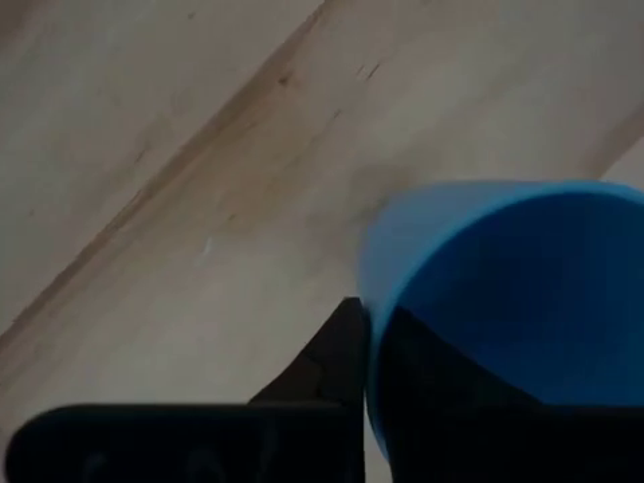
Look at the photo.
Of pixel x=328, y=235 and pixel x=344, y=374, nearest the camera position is pixel x=344, y=374.
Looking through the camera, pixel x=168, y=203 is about 180 millimetres away.
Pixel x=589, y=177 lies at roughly 204 millimetres from the camera.
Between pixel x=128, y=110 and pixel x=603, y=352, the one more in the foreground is pixel x=603, y=352.
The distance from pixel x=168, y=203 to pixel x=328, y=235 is 69 millimetres.
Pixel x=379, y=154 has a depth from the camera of 188 millimetres.
